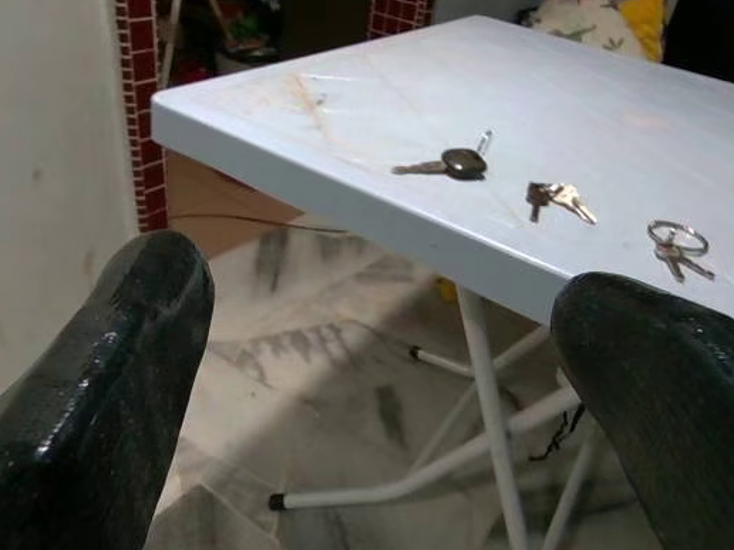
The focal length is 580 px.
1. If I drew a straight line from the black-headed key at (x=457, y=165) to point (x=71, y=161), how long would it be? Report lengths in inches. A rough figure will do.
28 inches
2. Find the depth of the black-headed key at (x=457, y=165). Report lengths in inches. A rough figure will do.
18 inches
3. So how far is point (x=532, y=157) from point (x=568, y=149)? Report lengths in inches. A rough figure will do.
2 inches
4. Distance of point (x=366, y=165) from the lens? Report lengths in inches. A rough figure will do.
18 inches
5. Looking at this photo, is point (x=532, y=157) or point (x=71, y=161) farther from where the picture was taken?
point (x=71, y=161)
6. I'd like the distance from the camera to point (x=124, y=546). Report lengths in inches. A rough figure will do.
3 inches
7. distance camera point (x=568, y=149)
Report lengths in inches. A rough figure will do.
22 inches
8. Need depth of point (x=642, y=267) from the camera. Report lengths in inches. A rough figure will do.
15 inches
